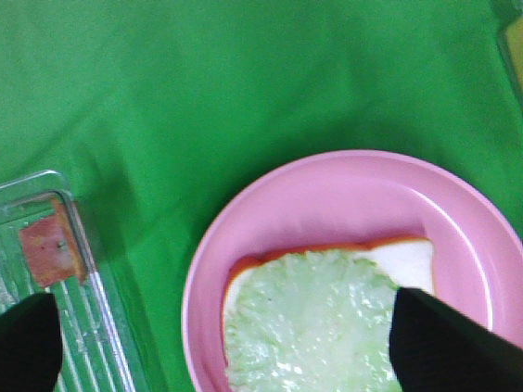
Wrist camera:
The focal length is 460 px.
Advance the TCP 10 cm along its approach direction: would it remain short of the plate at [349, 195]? yes
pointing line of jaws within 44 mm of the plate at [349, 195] no
